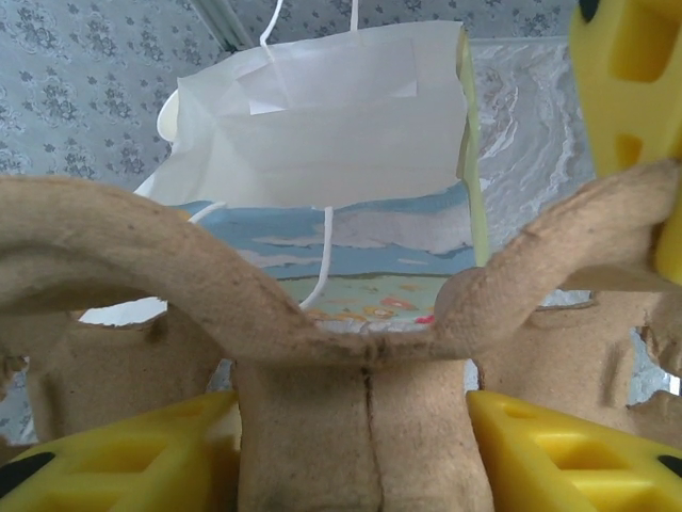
Which of the white-and-yellow paper bag near <330, 117> or point <188, 29> is the shorter distance from the camera? Use a full sentence.
Between the white-and-yellow paper bag near <330, 117> and point <188, 29>, the one more in the foreground is the white-and-yellow paper bag near <330, 117>.
Is point <552, 132> further back in the scene than point <181, 20>? Answer yes or no.
no
Next: depth of point <189, 159> minus depth of point <25, 276>. Answer in centimeters. Round it. Use a full sentence.
The depth gap between point <25, 276> and the farther point <189, 159> is 24 cm.
Is it more than 20 cm from the camera to point <46, 330>? Answer yes or no.
no
Where along the depth axis is point <193, 463>, counting from the camera? Answer in centimeters. Round it. Tell me briefly.
Point <193, 463> is at a depth of 7 cm.
